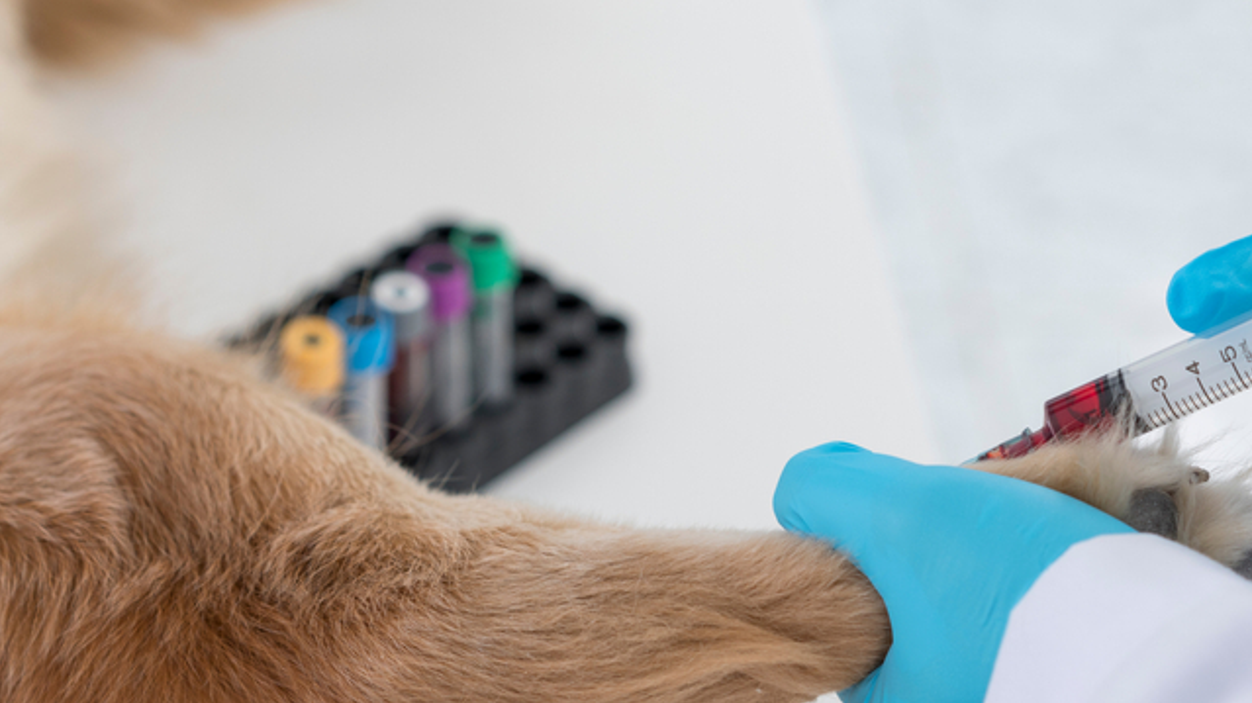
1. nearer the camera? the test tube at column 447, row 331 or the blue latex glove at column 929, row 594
the blue latex glove
